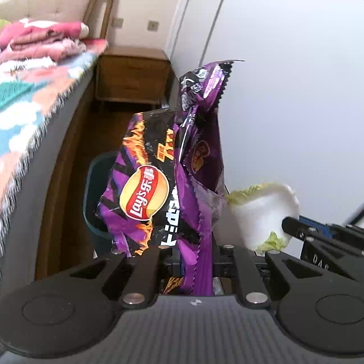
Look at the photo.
Determine whether point <246, 100> is located at a distance greater than 0.3 metres from the camera. Answer yes or no.
Yes.
Going by depth from the camera, is point <319, 154> the nearer one relative to point <253, 46>? Answer yes or no.
Yes.
how much further back is point <264, 182> compared to point <353, 206>
Measure in m.
0.226 metres.
How far is point <212, 48> from me, looking through this camera, in m?
0.719 metres.
Find out if point <51, 157> is farther than 0.9 metres from the camera
Answer yes or no.
No.
In three-dimensional space, how far apart are point <253, 46> and point <51, 157>, in m?
0.658 metres.
Point <246, 100> from point <264, 182>, distance, in m?
0.236 metres.
